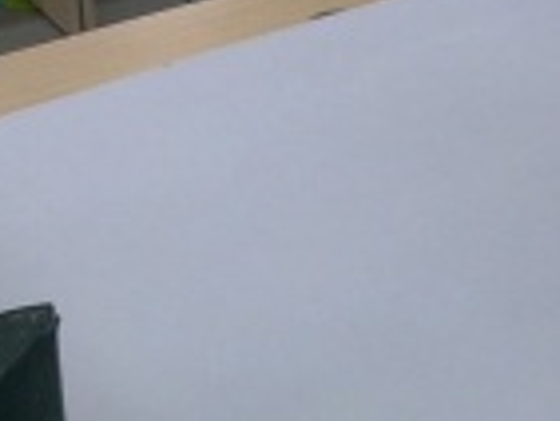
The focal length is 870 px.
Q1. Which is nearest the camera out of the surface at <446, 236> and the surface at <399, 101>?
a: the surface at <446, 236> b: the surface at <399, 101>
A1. a

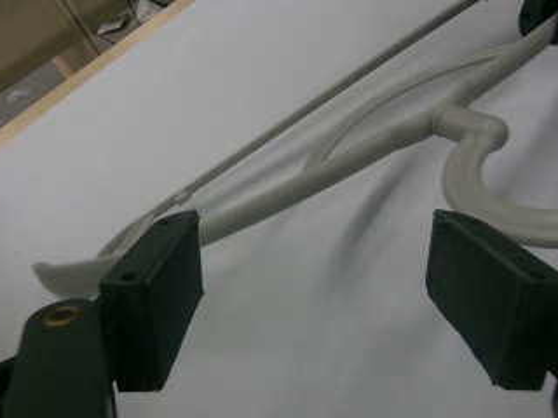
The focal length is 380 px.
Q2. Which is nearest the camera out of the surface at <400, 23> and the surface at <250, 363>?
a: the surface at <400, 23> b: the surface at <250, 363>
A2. b

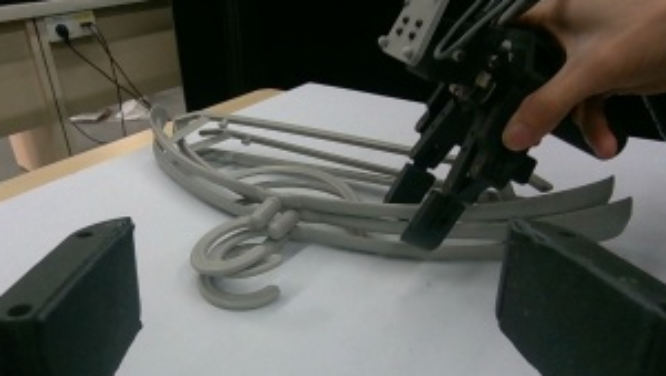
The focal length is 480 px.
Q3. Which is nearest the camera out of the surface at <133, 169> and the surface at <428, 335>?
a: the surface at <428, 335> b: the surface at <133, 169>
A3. a

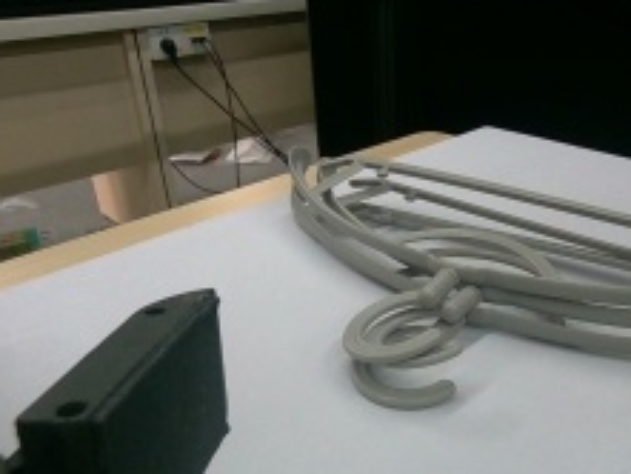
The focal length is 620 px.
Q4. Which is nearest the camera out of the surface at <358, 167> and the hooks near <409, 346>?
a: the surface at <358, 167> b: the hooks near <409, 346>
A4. b

